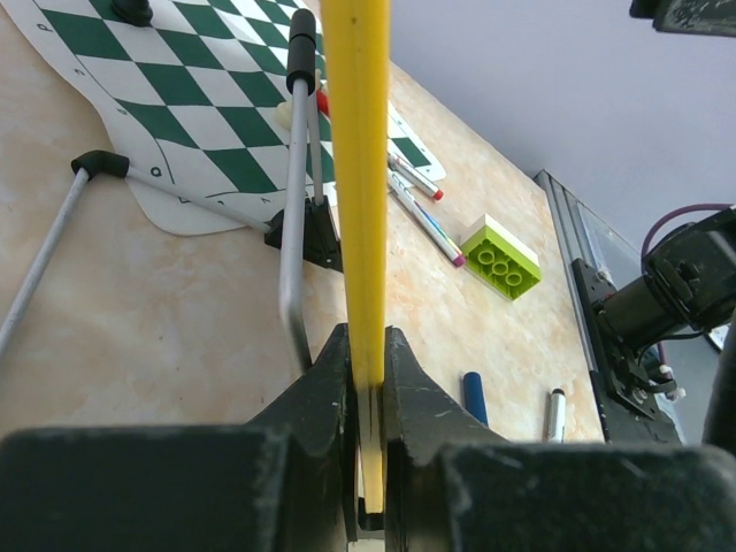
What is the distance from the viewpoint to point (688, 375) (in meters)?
0.594

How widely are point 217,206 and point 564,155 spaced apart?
60.5 cm

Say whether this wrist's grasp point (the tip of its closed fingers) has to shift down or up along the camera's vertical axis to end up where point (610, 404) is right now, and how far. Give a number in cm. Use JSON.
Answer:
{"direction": "down", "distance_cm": 9.1}

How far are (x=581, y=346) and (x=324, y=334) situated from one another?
30.0cm

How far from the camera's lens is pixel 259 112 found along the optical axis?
357 mm

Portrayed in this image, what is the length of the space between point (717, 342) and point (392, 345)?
0.801 m

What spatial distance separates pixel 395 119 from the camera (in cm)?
51.2

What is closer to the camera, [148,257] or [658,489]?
[658,489]

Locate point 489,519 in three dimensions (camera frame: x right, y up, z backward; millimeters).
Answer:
(8, -16, -33)

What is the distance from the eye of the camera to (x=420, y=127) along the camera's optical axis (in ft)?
1.810

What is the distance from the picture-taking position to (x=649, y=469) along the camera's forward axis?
3.3cm

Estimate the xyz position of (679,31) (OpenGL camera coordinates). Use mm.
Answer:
(123, 97, -194)

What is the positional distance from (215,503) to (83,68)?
1.020ft

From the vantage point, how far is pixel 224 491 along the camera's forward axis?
3.3 cm

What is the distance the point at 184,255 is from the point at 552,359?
31.1cm

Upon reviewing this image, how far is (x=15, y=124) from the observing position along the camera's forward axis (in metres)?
0.224

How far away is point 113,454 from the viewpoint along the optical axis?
3.4cm

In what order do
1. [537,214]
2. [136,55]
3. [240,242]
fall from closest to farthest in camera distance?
[240,242], [136,55], [537,214]

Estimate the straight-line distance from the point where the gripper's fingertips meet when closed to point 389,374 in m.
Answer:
0.042

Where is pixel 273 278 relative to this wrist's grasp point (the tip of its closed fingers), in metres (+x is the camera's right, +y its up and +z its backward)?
(-0.051, 0.018, -0.119)

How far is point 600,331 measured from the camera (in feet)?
1.602

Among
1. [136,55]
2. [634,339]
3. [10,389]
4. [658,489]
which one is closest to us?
[658,489]

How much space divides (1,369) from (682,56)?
29.84 inches

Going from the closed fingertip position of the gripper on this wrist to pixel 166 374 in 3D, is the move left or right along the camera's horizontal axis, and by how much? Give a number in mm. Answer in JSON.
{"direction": "left", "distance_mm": 81}

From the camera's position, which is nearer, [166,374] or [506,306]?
[166,374]

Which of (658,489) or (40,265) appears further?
(40,265)

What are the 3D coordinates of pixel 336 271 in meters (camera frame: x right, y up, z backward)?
(-0.019, 0.003, -0.308)
